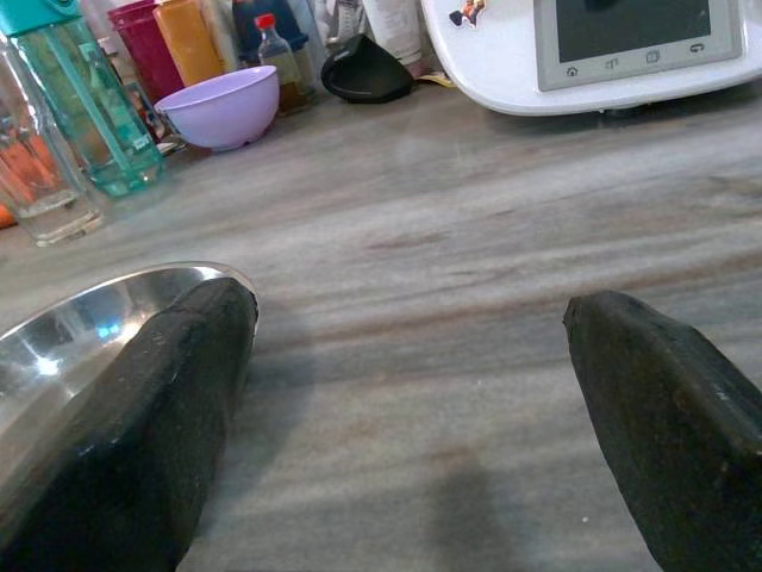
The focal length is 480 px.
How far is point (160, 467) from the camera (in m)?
0.062
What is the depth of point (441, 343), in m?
0.189
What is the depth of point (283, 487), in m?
0.153
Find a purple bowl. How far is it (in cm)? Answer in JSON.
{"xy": [220, 113], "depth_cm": 49.1}
